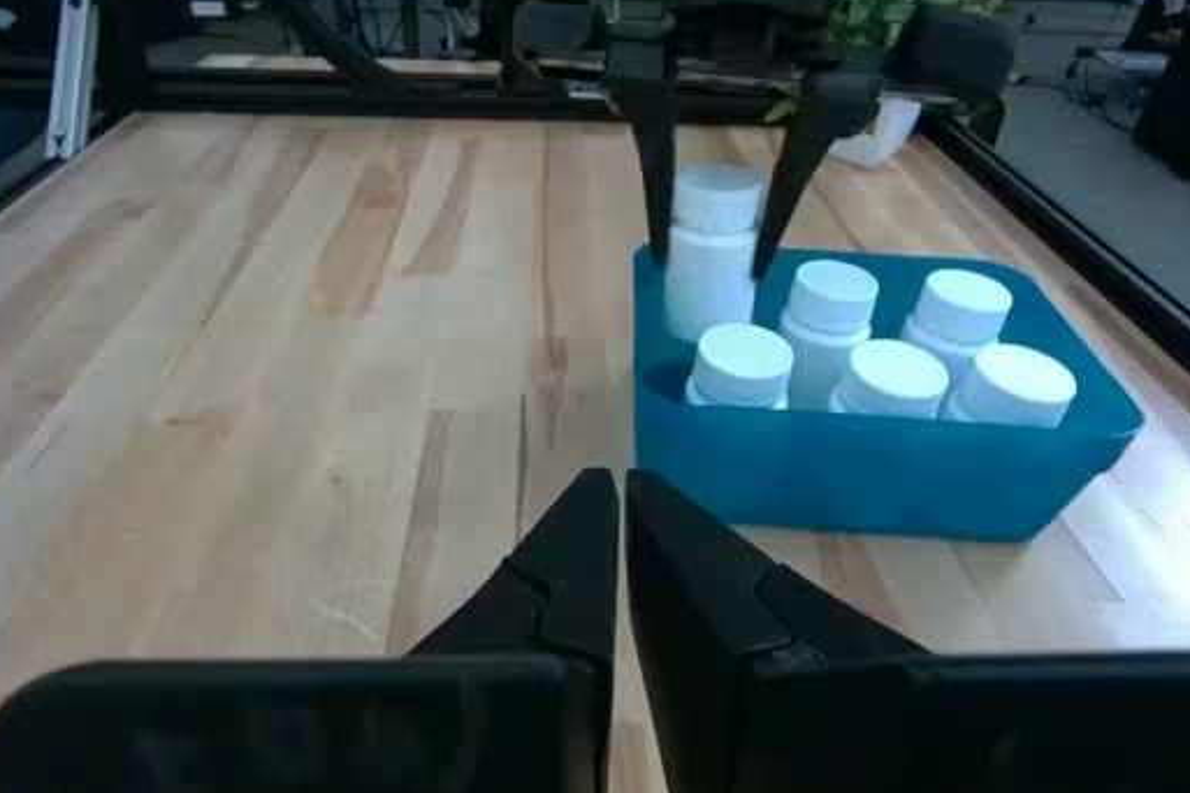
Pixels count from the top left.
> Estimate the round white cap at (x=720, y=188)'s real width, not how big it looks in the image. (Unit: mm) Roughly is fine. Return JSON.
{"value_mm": 35}
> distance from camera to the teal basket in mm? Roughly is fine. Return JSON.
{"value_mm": 285}
